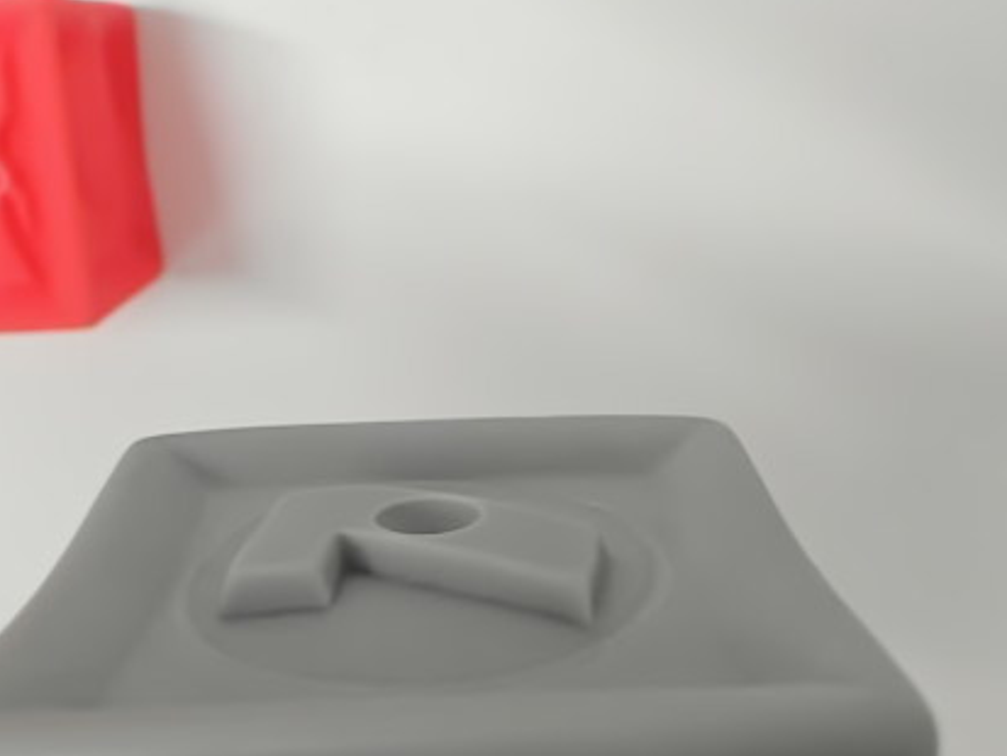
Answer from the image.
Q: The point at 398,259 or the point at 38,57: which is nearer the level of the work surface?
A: point at 398,259
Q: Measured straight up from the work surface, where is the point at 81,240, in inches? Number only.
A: 2.0
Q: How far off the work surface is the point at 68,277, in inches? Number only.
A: 2.1
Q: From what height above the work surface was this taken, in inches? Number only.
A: 10.2
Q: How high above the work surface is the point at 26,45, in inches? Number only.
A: 2.0
